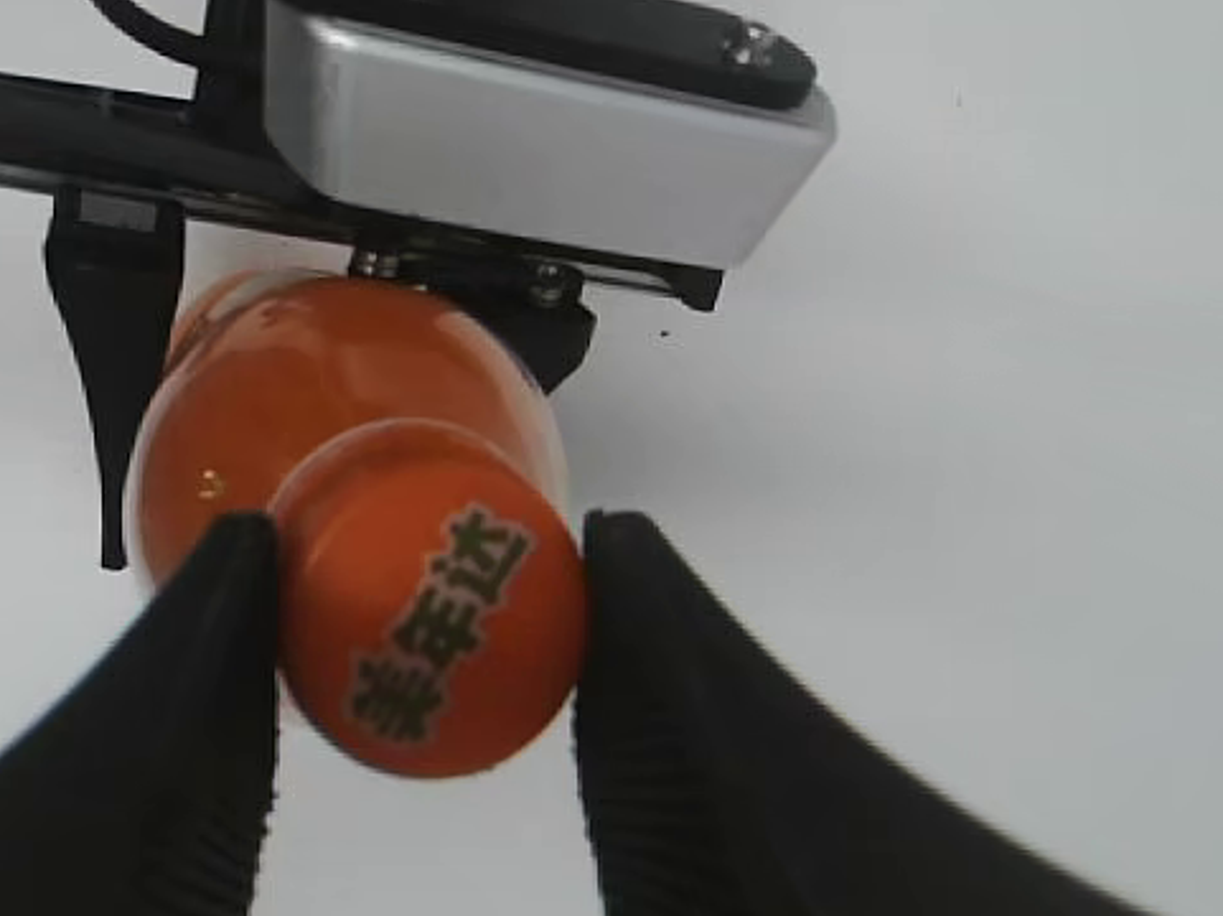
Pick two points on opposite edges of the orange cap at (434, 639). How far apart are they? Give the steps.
Physical size ≈ 3.4 cm
Endpoints: (420, 424), (444, 777)
Size in pixels = sqrt((444 - 420)^2 + (777 - 424)^2) = 354 px
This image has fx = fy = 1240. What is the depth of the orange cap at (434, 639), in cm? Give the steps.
Depth = focal length * physical size / size in pixels = 1240 * 3.4 / 354 = 11.9 cm
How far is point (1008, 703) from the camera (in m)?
0.40
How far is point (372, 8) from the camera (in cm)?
14.5
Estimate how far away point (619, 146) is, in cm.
15.5
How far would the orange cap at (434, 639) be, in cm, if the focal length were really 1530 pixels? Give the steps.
Depth = focal length * physical size / size in pixels = 1530 * 3.4 / 354 = 14.7 cm
